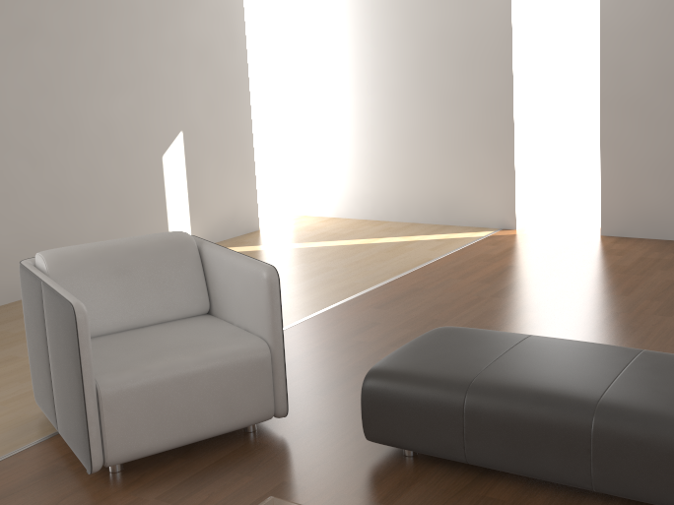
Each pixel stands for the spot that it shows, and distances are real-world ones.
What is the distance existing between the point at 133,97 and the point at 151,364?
3.61 metres

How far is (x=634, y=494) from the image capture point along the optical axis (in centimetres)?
263

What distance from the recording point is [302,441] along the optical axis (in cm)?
338

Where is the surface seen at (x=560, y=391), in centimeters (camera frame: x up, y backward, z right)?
(-45, -279, 72)

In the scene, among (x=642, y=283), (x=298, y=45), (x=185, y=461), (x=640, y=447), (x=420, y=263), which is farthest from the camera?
(x=298, y=45)

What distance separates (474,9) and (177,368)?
4629 mm

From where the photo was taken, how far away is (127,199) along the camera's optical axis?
641 centimetres

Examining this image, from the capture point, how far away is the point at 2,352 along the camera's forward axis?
15.4ft

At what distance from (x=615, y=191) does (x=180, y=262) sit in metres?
3.90

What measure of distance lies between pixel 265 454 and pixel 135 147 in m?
3.67

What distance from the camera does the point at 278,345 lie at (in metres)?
3.38

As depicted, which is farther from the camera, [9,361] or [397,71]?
[397,71]

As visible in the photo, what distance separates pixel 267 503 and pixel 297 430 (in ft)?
3.83

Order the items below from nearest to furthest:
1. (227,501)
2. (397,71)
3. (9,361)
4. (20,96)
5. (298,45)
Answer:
(227,501)
(9,361)
(20,96)
(397,71)
(298,45)

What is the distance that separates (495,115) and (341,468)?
173 inches

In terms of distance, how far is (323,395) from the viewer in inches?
150

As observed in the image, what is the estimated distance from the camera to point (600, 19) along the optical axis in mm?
6269

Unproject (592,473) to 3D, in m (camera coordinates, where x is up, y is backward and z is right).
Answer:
(-0.68, -2.68, 0.79)

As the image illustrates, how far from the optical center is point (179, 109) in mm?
6745

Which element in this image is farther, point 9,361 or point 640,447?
point 9,361

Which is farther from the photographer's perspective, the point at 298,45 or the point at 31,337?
the point at 298,45

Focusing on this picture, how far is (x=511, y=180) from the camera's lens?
696cm

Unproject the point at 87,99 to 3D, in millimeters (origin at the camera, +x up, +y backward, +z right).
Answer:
(1040, -6034, -1691)
